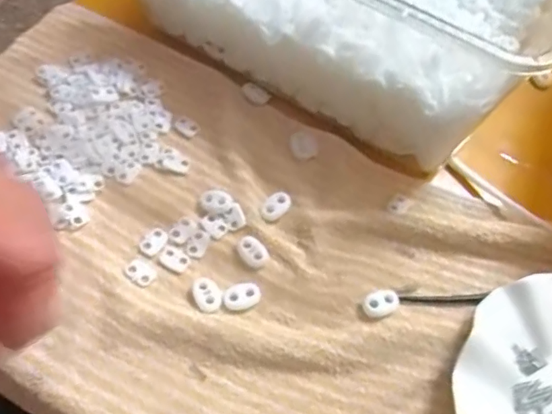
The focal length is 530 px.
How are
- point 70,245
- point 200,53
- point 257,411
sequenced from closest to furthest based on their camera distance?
point 257,411 < point 70,245 < point 200,53

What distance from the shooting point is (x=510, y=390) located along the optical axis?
0.997 ft

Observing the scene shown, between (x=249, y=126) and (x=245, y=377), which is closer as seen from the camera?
(x=245, y=377)

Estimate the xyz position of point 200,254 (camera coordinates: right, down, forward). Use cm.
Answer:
(-4.9, 3.0, 33.9)

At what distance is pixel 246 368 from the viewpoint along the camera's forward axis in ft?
1.004

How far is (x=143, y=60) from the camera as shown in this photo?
16.25 inches

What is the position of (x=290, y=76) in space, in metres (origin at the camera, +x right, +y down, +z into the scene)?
(0.010, -0.091, 0.369)

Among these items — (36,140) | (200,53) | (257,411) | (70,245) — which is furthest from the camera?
(200,53)

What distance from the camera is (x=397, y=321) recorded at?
325 mm

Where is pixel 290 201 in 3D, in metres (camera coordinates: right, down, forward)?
(0.010, -0.004, 0.356)

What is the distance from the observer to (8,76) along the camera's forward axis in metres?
0.409

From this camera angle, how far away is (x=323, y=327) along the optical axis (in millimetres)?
321

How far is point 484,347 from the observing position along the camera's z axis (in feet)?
0.987

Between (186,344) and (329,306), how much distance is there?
3.53 inches

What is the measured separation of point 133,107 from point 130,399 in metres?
0.207

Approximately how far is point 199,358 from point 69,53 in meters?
0.264

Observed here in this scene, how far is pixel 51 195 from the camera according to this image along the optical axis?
0.345 metres

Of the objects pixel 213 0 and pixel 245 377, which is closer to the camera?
pixel 245 377

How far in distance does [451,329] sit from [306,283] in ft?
0.298

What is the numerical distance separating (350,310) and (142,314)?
0.126 metres

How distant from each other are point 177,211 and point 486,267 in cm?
20.9

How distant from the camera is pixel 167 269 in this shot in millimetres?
334

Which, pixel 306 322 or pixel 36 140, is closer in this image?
pixel 306 322
